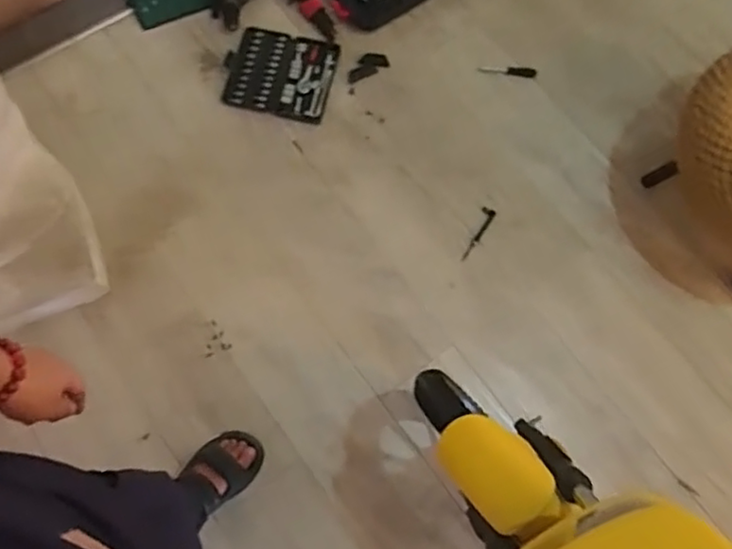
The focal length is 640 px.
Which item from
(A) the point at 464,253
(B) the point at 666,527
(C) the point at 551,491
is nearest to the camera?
(B) the point at 666,527

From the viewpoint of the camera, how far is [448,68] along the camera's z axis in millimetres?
1538

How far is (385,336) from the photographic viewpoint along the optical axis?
1.359 m

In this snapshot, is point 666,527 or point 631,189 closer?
point 666,527

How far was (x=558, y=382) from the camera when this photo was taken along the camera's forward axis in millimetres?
1352

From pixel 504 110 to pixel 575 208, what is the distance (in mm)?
288

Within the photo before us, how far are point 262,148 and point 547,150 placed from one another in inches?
26.05

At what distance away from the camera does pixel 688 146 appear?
1.227m

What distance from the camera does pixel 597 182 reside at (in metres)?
1.478

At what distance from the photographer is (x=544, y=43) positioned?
1.565m

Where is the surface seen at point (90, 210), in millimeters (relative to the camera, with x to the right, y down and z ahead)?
(-582, -135, 1351)

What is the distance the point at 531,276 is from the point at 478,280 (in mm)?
118

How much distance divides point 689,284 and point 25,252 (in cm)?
140.9

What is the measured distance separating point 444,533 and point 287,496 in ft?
1.035

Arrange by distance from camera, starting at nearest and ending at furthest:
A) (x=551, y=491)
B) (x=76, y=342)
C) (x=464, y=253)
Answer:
(x=551, y=491), (x=76, y=342), (x=464, y=253)

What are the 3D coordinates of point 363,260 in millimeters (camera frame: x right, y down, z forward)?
(-5, -30, 1404)

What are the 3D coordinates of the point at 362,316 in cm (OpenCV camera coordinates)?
(-0.7, 9.0, 137.0)

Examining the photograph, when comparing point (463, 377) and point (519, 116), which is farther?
point (519, 116)

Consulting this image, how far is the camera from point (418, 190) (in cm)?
145.7

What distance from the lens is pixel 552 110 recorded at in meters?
1.522

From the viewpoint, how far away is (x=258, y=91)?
1.492 meters

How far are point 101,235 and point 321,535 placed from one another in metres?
0.761

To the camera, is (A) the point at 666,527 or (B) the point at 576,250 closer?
(A) the point at 666,527
